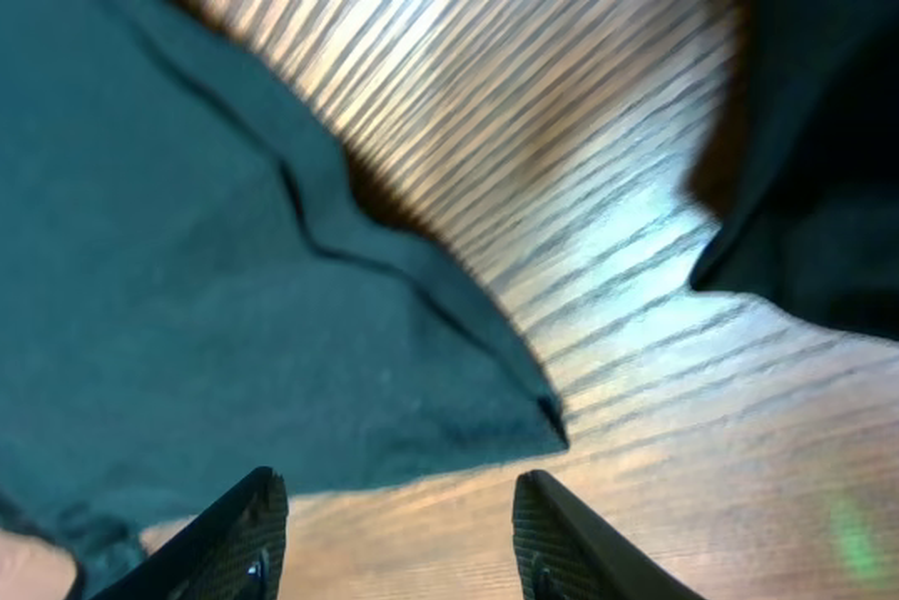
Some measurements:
the dark cloth near [159, 326] left or right of hand: Left.
the dark cloth near [159, 326] forward distance from tips along the gripper's axis: 9 cm.
